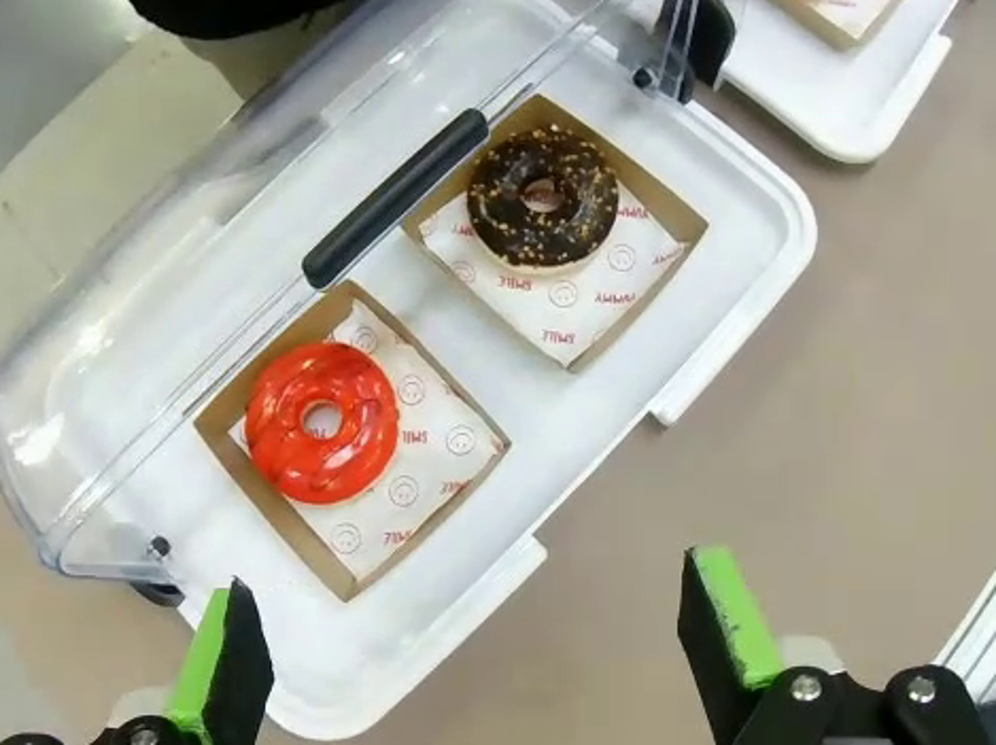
If a hook dragged the donut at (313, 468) horizontally until it reached the nearer side edge of the picture, would it move left or right? -> Left.
Measuring sideways from the donut, which edge of the frame, right or left, could a ruler reach in the shortest distance? -> Left.
